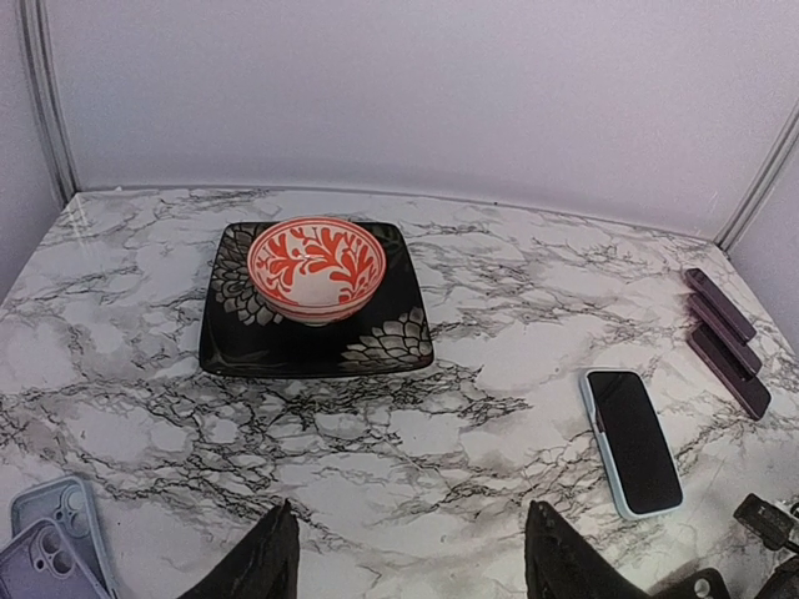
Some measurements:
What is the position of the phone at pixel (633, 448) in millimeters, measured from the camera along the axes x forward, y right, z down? (322, 200, 124)
